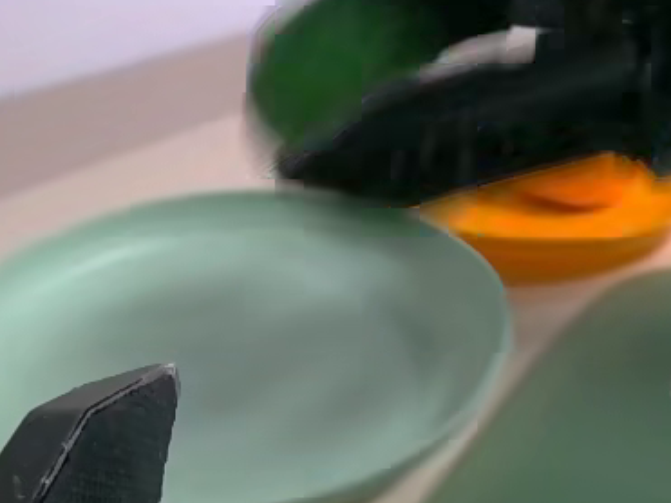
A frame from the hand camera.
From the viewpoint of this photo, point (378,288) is 28.4 centimetres away.
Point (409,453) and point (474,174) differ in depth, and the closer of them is point (474,174).
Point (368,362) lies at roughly 24.3 centimetres from the camera.
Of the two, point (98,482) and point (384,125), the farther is point (384,125).
